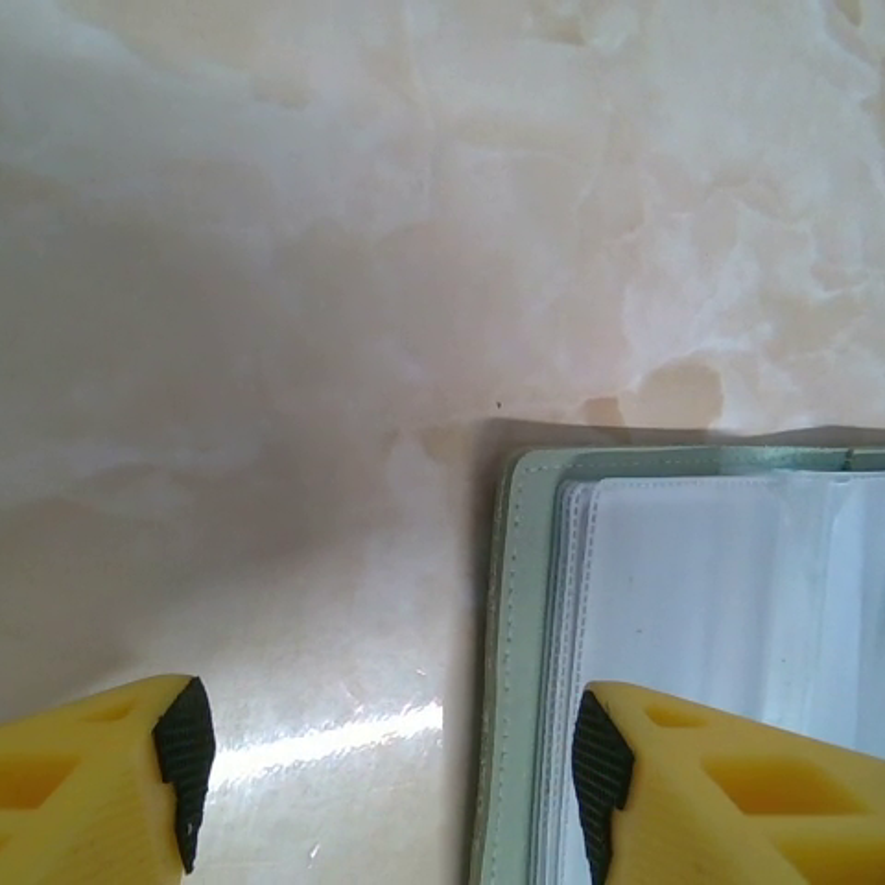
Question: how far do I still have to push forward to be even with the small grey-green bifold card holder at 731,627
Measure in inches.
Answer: 2.1

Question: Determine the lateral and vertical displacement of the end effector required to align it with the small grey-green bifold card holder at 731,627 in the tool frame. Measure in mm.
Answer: right: 73, down: 31

